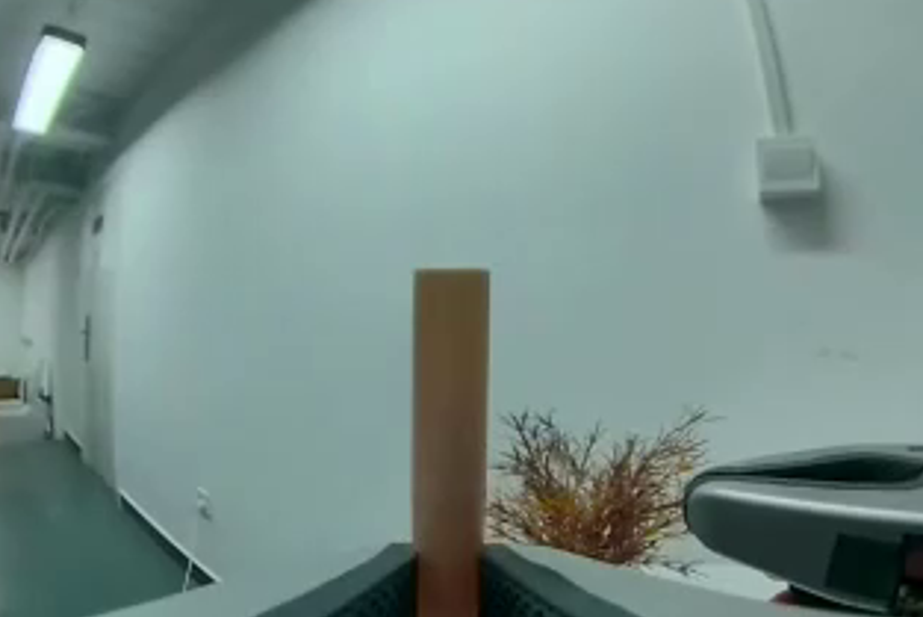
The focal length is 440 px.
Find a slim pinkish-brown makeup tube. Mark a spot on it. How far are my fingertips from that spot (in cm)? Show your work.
Where the fingertips would meet: at (472, 534), depth ≈ 11.0 cm
Slim pinkish-brown makeup tube: at (455, 438), depth ≈ 9.7 cm
Forward = object depth − fingertip depth = 9.7 − 11.0 = -1.3 cm
Right of the fingertips ≈ -0.5 cm
Down from the fingertips ≈ -2.9 cm
Straight-line distance = √(forward² + right² + down²) = √((-1.3)² + (-0.5)² + (-2.9)²) = 3.2 cm
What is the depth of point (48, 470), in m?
2.58
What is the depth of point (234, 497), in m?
1.42
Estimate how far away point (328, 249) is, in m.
1.13
